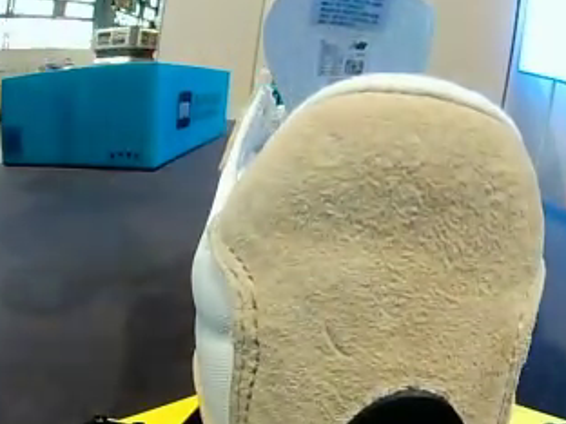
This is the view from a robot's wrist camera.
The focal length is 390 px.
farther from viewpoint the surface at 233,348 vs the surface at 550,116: the surface at 550,116
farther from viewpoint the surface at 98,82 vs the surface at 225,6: the surface at 225,6
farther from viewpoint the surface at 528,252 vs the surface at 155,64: the surface at 155,64
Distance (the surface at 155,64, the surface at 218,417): 46.1 cm
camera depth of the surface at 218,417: 6.5 cm
